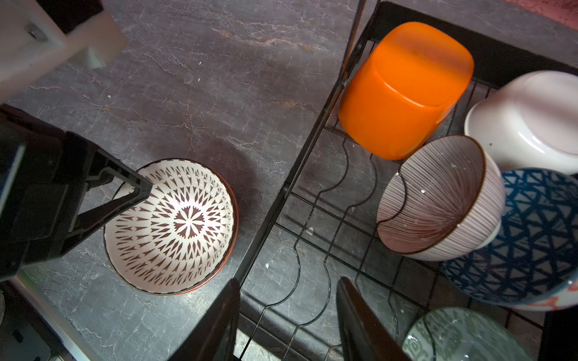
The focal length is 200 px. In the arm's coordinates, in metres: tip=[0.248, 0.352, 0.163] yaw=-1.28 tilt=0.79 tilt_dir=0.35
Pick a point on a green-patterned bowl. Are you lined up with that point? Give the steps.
Green-patterned bowl: pixel (466, 336)
Going straight down, the gripper lands at: (294, 267)
Offset right in the picture ≈ 0.157 m
Offset up in the picture ≈ -0.052 m
Picture right, in the arm's axes = (cos(yaw), sin(yaw)) = (cos(-1.28), sin(-1.28)) = (0.287, -0.958)
Picture up, in the arm's axes = (-sin(yaw), cos(yaw)) = (0.958, 0.287)
Move = offset right · picture right + offset up · picture up = 0.157 · (0.287, -0.958) + (-0.052) · (0.958, 0.287) = (-0.005, -0.165) m
New position = tip + move = (0.248, 0.352) + (-0.005, -0.165) = (0.243, 0.187) m
Distance to move = √((-0.005)² + (-0.165)²) = 0.165 m
Lined up (within 0.02 m)? 0.165 ≥ 0.02, so no
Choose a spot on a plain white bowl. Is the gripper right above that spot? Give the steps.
Plain white bowl: pixel (522, 123)
Going straight down, the gripper lands at: (294, 267)
Offset right in the picture ≈ 0.220 m
Offset up in the picture ≈ 0.124 m
Picture right, in the arm's axes = (cos(yaw), sin(yaw)) = (cos(-1.28), sin(-1.28)) = (0.287, -0.958)
Picture up, in the arm's axes = (-sin(yaw), cos(yaw)) = (0.958, 0.287)
Move = offset right · picture right + offset up · picture up = 0.220 · (0.287, -0.958) + 0.124 · (0.958, 0.287) = (0.182, -0.175) m
New position = tip + move = (0.248, 0.352) + (0.182, -0.175) = (0.430, 0.177) m
Distance to move = √(0.182² + (-0.175)²) = 0.252 m
Lined up (within 0.02 m)? 0.252 ≥ 0.02, so no
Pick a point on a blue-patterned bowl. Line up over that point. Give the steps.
Blue-patterned bowl: pixel (520, 273)
Going straight down, the gripper lands at: (294, 267)
Offset right in the picture ≈ 0.206 m
Offset up in the picture ≈ -0.001 m
Picture right, in the arm's axes = (cos(yaw), sin(yaw)) = (cos(-1.28), sin(-1.28)) = (0.287, -0.958)
Picture up, in the arm's axes = (-sin(yaw), cos(yaw)) = (0.958, 0.287)
Move = offset right · picture right + offset up · picture up = 0.206 · (0.287, -0.958) + (-0.001) · (0.958, 0.287) = (0.058, -0.198) m
New position = tip + move = (0.248, 0.352) + (0.058, -0.198) = (0.306, 0.154) m
Distance to move = √(0.058² + (-0.198)²) = 0.206 m
Lined up before the move (within 0.02 m)? 0.206 ≥ 0.02, so no
